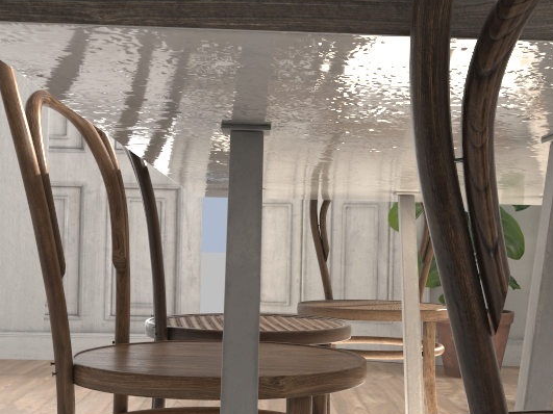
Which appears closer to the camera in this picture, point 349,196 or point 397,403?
point 349,196

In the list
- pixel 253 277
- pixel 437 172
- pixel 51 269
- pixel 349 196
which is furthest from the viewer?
pixel 349 196

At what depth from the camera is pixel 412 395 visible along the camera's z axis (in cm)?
206

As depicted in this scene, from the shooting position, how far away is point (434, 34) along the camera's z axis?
54 centimetres

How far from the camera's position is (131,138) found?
1199mm

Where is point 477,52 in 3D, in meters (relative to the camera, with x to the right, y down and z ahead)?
(0.12, -0.09, 0.55)

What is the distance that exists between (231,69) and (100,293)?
4183 mm

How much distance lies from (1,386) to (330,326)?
2.32 m

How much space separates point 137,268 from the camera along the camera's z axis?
478cm

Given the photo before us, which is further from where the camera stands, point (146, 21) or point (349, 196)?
point (349, 196)

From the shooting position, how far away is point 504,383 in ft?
13.5

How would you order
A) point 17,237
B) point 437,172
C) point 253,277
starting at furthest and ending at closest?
1. point 17,237
2. point 253,277
3. point 437,172

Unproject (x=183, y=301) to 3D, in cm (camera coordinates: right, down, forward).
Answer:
(-48, 49, 476)

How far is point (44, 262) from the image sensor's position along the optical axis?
123 centimetres

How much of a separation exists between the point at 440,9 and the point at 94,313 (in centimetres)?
438

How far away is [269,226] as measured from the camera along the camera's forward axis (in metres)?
5.10

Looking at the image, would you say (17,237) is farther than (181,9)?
Yes

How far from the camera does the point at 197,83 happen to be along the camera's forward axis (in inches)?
30.1

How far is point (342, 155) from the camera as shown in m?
1.35

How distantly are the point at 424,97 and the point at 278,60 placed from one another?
0.14 m

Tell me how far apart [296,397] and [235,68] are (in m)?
0.62

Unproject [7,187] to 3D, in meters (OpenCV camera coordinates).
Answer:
(-1.36, -0.10, 4.75)

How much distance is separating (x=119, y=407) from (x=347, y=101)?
2.79 ft
